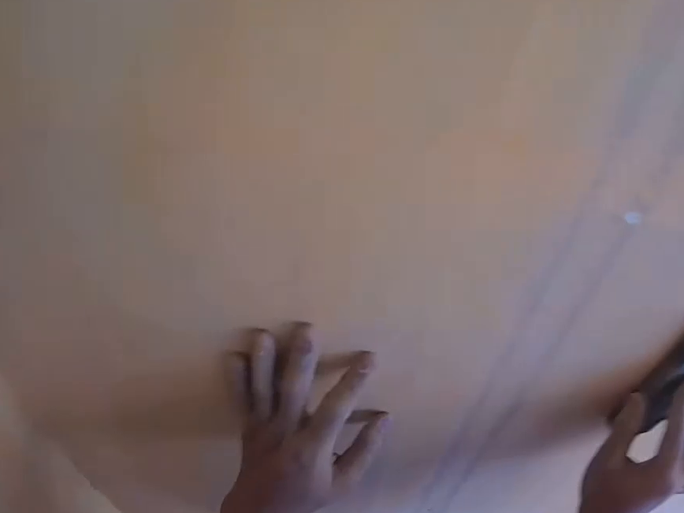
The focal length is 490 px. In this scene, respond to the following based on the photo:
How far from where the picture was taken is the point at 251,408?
1.030 ft

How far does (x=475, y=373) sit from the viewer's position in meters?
0.298

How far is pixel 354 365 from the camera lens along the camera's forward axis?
288 mm

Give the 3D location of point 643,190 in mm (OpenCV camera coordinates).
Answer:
(136, -33, 191)

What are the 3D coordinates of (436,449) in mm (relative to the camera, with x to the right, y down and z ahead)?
(74, 162, 380)

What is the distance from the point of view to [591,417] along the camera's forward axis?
1.079ft

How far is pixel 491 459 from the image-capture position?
0.389 meters

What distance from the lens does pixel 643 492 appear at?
268 millimetres

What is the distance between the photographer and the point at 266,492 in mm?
308

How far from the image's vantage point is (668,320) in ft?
0.814

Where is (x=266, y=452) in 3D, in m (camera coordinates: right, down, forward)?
(-0.058, 0.129, 0.310)

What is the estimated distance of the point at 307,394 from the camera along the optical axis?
0.298 metres
